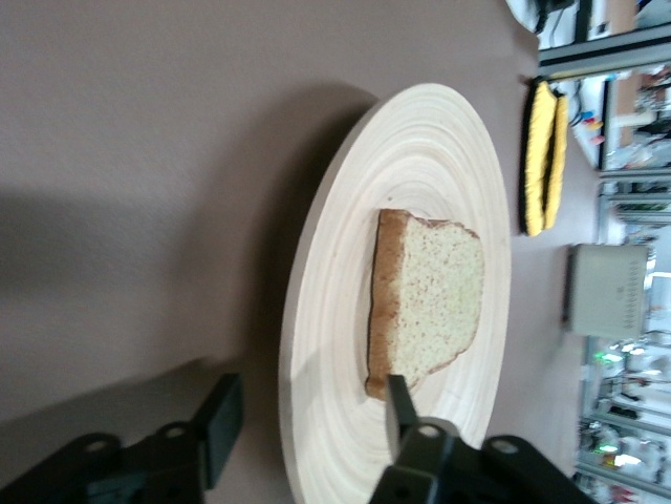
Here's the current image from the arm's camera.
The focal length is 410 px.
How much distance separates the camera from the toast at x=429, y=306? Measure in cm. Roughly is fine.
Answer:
Roughly 28 cm from the viewpoint.
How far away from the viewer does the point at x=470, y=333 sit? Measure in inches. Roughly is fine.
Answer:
Estimated at 13 in.
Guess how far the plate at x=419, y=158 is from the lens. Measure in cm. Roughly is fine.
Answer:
About 27 cm from the camera.
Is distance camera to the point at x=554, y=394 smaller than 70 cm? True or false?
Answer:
False
